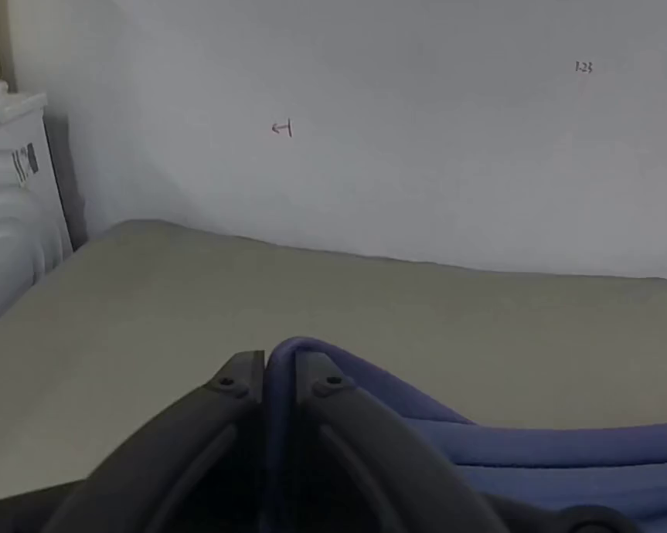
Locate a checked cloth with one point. I can't answer that: there isn't a checked cloth in the photo.
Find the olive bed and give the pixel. <343, 328>
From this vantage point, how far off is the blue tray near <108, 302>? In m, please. I can't tell, because I don't see any blue tray.
